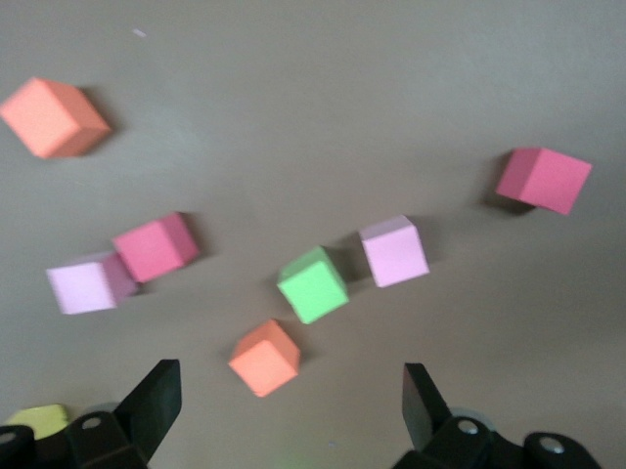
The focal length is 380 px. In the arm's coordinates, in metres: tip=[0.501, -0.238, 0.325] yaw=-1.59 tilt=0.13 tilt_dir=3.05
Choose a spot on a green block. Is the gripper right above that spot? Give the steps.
Green block: at (311, 283)
Spot straight below the gripper: (310, 230)
Offset right in the picture ≈ 0.002 m
Offset up in the picture ≈ -0.053 m
Picture right, in the arm's axes = (cos(yaw), sin(yaw)) = (cos(-1.59), sin(-1.59)) = (-0.019, -1.000)
Picture up, in the arm's axes = (-sin(yaw), cos(yaw)) = (1.000, -0.019)
Move = offset right × picture right + offset up × picture up = 0.002 × (-0.019, -1.000) + (-0.053) × (1.000, -0.019) = (-0.053, -0.001) m
Goal = tip + move = (0.501, -0.238) + (-0.053, -0.001) = (0.448, -0.239) m
Distance to move = √((-0.053)² + (-0.001)²) = 0.053 m
Lined up (within 0.02 m)? 0.053 ≥ 0.02, so no
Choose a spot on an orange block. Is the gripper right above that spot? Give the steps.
Orange block: at (49, 112)
Spot straight below the gripper: (310, 230)
Offset right in the picture ≈ -0.271 m
Offset up in the picture ≈ 0.146 m
Picture right, in the arm's axes = (cos(yaw), sin(yaw)) = (cos(-1.59), sin(-1.59)) = (-0.019, -1.000)
Picture up, in the arm's axes = (-sin(yaw), cos(yaw)) = (1.000, -0.019)
Move = offset right × picture right + offset up × picture up = -0.271 × (-0.019, -1.000) + 0.146 × (1.000, -0.019) = (0.151, 0.268) m
Goal = tip + move = (0.501, -0.238) + (0.151, 0.268) = (0.652, 0.030) m
Distance to move = √(0.151² + 0.268²) = 0.308 m
Lined up (within 0.02 m)? 0.308 ≥ 0.02, so no
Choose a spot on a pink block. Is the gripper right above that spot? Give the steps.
Pink block: at (157, 248)
Spot straight below the gripper: (310, 230)
Offset right in the picture ≈ -0.175 m
Offset up in the picture ≈ -0.006 m
Picture right, in the arm's axes = (cos(yaw), sin(yaw)) = (cos(-1.59), sin(-1.59)) = (-0.019, -1.000)
Picture up, in the arm's axes = (-sin(yaw), cos(yaw)) = (1.000, -0.019)
Move = offset right × picture right + offset up × picture up = -0.175 × (-0.019, -1.000) + (-0.006) × (1.000, -0.019) = (-0.003, 0.175) m
Goal = tip + move = (0.501, -0.238) + (-0.003, 0.175) = (0.498, -0.063) m
Distance to move = √((-0.003)² + 0.175²) = 0.175 m
Lined up (within 0.02 m)? 0.175 ≥ 0.02, so no
